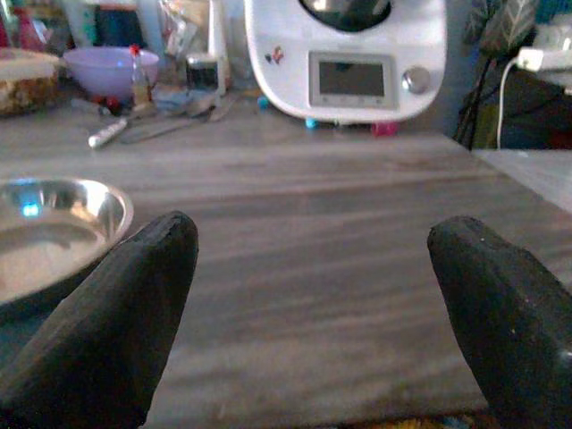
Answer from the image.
### Straight-line distance, the surface at [232, 388] to the surface at [477, 122], in m?
The surface at [477, 122] lies at a distance from the surface at [232, 388] of about 0.735 m.

### Tell me: the surface at [405, 319] or the surface at [264, 18], which is nearer the camera?
Looking at the surface at [405, 319] and the surface at [264, 18], what sits nearer the lens is the surface at [405, 319].

### From the camera's point of view, is the surface at [365, 315] or the surface at [172, 121] farther away?
In terms of distance to the camera, between the surface at [172, 121] and the surface at [365, 315] the larger belongs to the surface at [172, 121].

### What is the depth value of the surface at [232, 388], in m?
From the lens, the surface at [232, 388] is about 0.158 m away.

### How far back from the lens is the surface at [404, 298], in m?
The surface at [404, 298] is at a depth of 0.212 m.

### From the camera, how far is the surface at [477, 122], in m?
In camera coordinates, the surface at [477, 122] has a depth of 0.718 m.

### Could you work out the distance between the surface at [405, 319] and the surface at [404, 298], in m?
The segment joining the surface at [405, 319] and the surface at [404, 298] has a length of 0.017 m.

